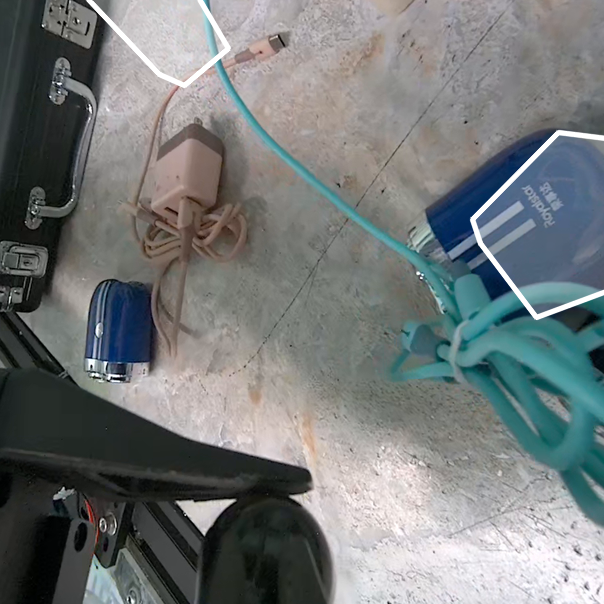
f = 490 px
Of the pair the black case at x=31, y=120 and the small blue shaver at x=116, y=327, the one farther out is the black case.
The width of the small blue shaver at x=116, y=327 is five centimetres.
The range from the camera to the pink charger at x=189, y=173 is thirty centimetres.
